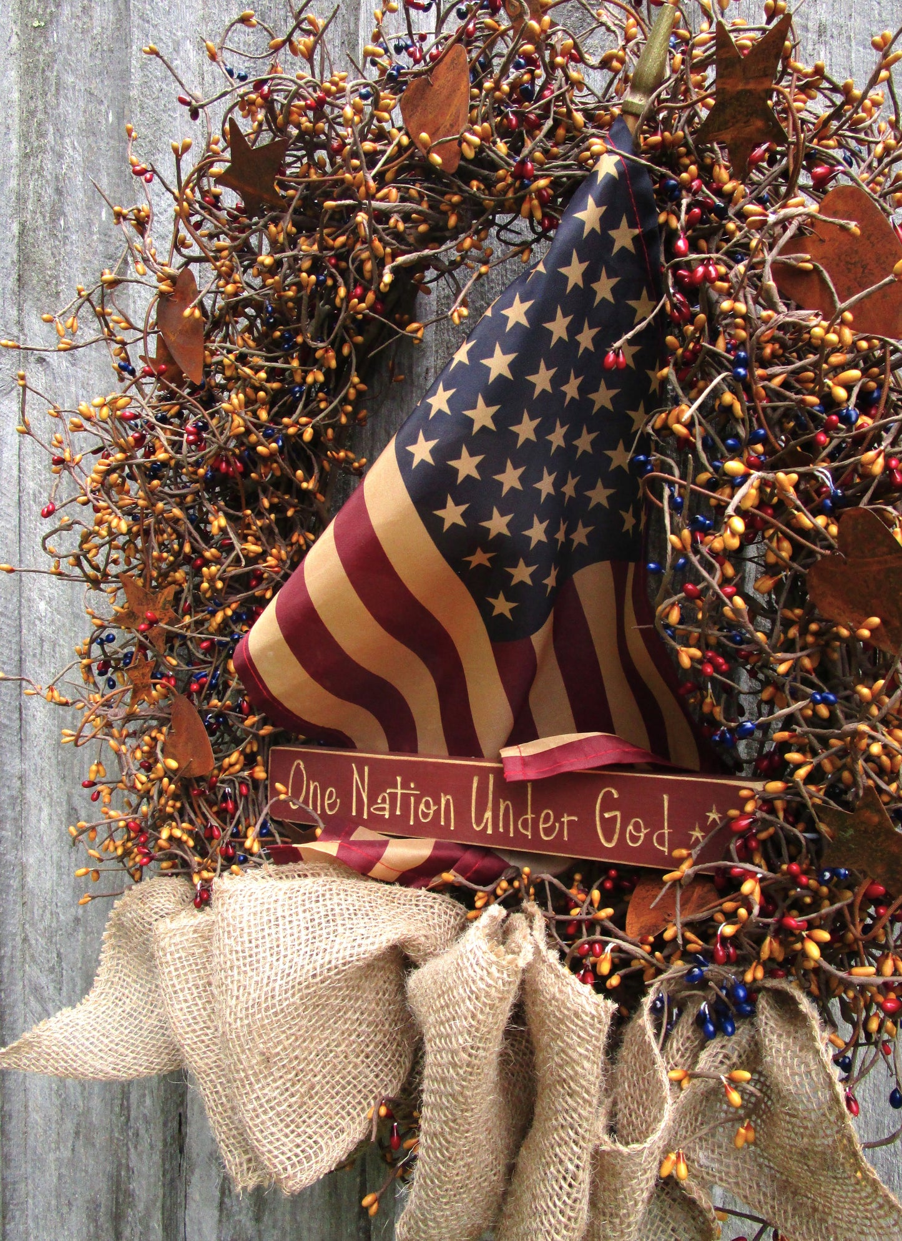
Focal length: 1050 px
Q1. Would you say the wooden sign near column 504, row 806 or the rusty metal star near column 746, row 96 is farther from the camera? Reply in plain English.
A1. My answer is the wooden sign.

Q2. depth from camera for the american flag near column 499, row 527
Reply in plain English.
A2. Depth: 47.1 cm.

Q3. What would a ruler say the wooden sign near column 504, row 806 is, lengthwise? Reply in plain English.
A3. Roughly 21.1 cm at its longest.

